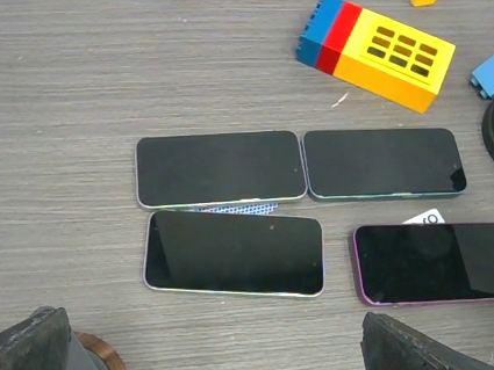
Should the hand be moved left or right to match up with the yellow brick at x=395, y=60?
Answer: right
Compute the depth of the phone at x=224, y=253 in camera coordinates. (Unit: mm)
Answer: 414
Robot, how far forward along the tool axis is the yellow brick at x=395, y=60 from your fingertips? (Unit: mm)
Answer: 359
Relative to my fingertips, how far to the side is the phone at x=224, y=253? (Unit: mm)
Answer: 5 right
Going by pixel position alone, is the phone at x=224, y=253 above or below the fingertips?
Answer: above
